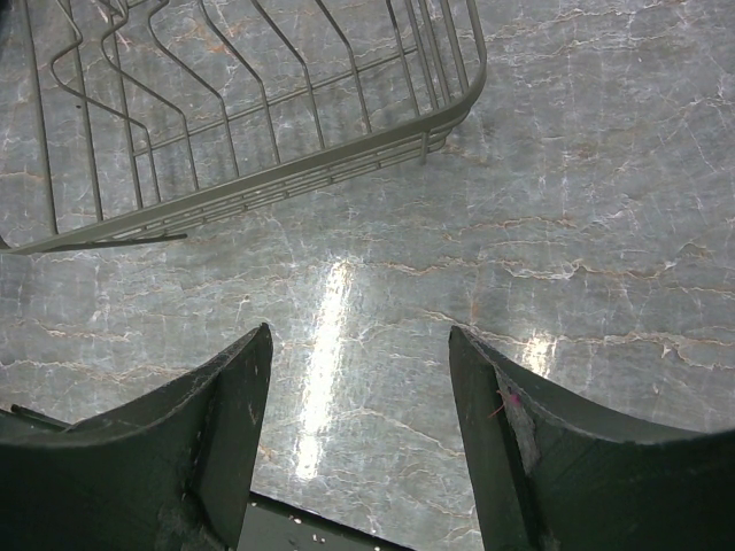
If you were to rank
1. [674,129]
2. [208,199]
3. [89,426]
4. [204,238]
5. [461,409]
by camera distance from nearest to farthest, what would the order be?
[89,426], [461,409], [208,199], [674,129], [204,238]

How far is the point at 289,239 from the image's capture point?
0.30m

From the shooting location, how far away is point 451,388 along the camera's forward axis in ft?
0.88

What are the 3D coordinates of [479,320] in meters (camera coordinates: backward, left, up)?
(-0.266, -0.068, -0.026)

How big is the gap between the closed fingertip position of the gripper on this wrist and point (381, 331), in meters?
0.13

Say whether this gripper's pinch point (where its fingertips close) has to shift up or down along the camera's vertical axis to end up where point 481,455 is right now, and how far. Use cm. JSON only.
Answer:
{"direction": "down", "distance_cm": 2.3}

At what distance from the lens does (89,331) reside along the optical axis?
337 millimetres

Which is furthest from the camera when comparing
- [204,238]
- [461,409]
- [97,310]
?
[97,310]

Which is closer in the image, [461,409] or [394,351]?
[461,409]

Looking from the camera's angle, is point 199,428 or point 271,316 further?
point 271,316

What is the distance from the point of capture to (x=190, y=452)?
0.08 meters

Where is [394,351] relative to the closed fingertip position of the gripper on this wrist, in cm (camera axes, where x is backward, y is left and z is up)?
(-12.9, -2.0, -2.6)

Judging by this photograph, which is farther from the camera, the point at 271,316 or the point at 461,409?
the point at 271,316

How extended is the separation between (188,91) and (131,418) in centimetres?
30.8

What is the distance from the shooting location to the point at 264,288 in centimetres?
30.2

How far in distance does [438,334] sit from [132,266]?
0.23 meters

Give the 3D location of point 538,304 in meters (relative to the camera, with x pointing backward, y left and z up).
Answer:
(-0.259, -0.100, -0.016)

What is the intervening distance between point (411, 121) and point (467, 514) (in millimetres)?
224

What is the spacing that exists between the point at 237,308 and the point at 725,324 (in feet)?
0.94

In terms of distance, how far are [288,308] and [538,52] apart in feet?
0.72

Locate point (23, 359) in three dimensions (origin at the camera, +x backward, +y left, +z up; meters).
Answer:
(-0.352, 0.271, -0.066)

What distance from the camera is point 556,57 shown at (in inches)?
10.36

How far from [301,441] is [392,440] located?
6.0 centimetres

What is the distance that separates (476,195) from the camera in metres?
0.27

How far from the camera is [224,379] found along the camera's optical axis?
10.1 centimetres

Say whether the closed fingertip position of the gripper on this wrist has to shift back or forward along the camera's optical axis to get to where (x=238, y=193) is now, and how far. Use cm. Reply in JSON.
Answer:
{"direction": "forward", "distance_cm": 4.1}

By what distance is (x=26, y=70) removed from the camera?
1.204 feet
